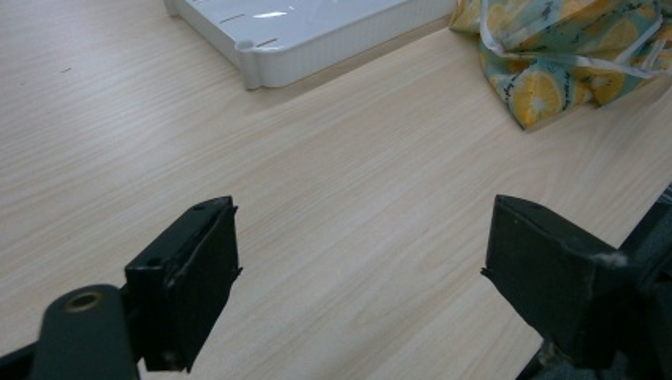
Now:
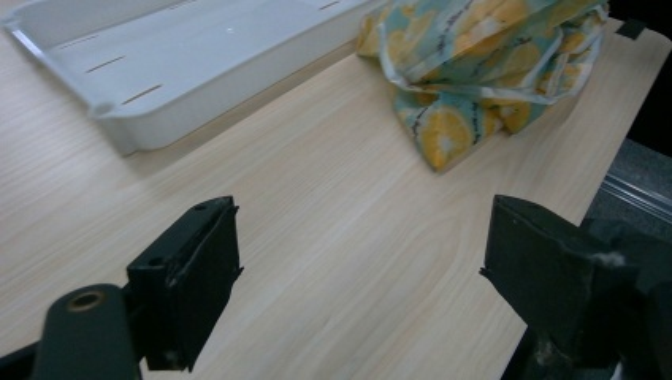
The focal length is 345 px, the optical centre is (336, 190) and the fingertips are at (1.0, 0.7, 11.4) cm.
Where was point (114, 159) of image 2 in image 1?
[242, 91]
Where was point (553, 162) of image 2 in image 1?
[642, 134]
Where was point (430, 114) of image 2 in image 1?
[525, 77]
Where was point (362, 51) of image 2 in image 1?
[456, 24]
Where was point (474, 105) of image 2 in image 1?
[567, 74]
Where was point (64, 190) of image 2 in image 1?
[205, 110]
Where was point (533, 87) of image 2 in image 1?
[627, 64]
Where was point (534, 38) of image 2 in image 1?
[638, 12]
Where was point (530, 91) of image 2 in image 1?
[625, 65]
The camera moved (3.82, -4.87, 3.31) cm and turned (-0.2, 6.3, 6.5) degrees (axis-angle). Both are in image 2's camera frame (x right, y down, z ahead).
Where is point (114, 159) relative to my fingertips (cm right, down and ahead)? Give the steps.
Match in image 1: (242, 91)
Lens distortion: small
Without the rotation = (242, 91) rotated by (0.2, -6.3, -6.5) degrees = (188, 100)
Shift in x = 188 - 114 = 74 px
Pixels from centre = 188 - 336 = -148 px
Depth = (focal length · move right - pixels from centre · move ahead) / shift = (345 · 3.82 - (-148) · 3.31) / 74 = (1317.9 - (-489.88)) / 74 = 1807.78 / 74 = 24.4 cm
Right of the camera = (x - centre x) · depth / focal length = (114 - 336) · 24.4 / 345 = -15.7 cm
Down from the camera = (y - centre y) · depth / focal length = (159 - 190) · 24.4 / 345 = -2.2 cm
From the fingertips = (right, down, depth) - fingertips = (-15.7, -2.2, 24.4) - (1.0, 0.7, 11.4) = (-16.7, -2.9, 13.0) cm
Between the fingers? no
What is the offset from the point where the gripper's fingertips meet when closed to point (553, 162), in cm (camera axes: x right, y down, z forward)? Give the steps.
Match in image 1: (642, 134)
Lens distortion: small
Without the rotation = (642, 134) rotated by (0.2, -6.3, -6.5) degrees = (573, 108)
Shift in y = 108 - 162 = -54 px
Pixels from centre = 108 - 190 = -82 px
Depth = (focal length · move down - pixels from centre · move ahead) / shift = (345 · (-4.87) - (-82) · 3.31) / (-54) = (-1680.15 - (-271.42)) / (-54) = -1408.73 / (-54) = 26.1 cm
Right of the camera ≈ 16.6 cm
Down from the camera ≈ -2.2 cm
From the fingertips = (right, down, depth) - fingertips = (16.6, -2.2, 26.1) - (1.0, 0.7, 11.4) = (15.6, -2.9, 14.7) cm
Between the fingers? no
